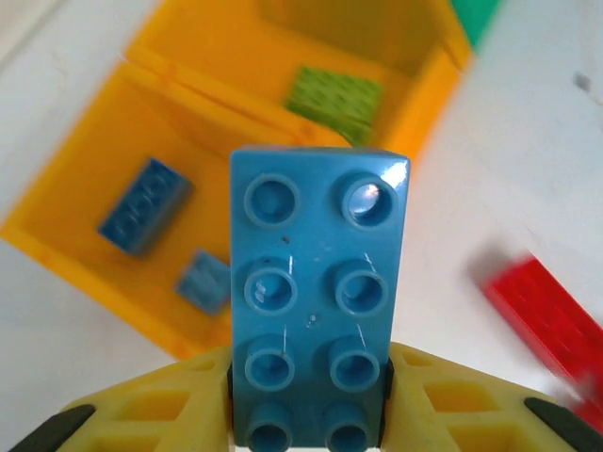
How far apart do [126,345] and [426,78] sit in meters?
0.260

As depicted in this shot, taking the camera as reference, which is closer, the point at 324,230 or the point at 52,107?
the point at 324,230

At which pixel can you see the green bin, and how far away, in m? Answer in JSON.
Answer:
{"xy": [476, 14], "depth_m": 0.232}

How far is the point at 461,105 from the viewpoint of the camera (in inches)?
10.47

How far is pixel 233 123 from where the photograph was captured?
0.196m

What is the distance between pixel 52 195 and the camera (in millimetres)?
203

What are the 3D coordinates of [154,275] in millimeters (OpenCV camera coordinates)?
(-101, 34, 254)

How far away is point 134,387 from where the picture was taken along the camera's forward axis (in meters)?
0.069

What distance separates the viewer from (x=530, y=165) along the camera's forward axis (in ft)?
0.820

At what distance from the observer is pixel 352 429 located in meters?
0.077

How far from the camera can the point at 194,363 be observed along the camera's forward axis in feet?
0.262

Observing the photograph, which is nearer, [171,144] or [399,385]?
[399,385]

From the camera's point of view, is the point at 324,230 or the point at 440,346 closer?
the point at 324,230

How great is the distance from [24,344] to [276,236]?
0.921 ft

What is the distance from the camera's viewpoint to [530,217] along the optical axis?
0.242m

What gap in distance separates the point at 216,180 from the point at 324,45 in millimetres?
135

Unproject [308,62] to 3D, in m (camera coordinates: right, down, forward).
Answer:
(0.005, -0.126, 0.286)

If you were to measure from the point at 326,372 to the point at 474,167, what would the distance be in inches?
8.79

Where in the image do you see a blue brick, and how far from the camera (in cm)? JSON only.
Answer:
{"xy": [316, 282], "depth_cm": 7.1}
